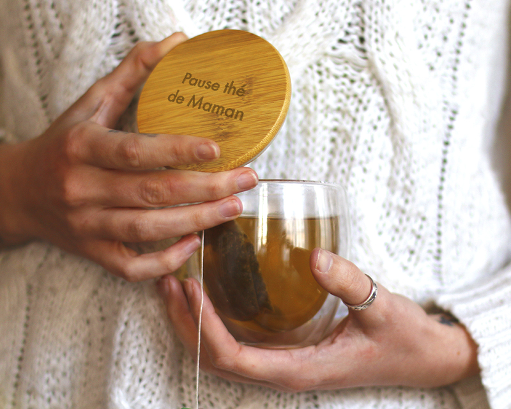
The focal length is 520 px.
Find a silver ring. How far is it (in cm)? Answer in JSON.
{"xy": [367, 300], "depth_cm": 28.5}
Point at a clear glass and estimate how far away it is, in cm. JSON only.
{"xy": [276, 262], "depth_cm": 26.5}
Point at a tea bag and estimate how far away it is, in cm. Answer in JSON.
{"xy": [234, 273], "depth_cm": 26.9}
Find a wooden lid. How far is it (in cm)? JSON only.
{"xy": [219, 95], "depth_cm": 27.1}
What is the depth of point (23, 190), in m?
0.356
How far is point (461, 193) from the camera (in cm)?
37.7
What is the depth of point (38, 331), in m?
0.373
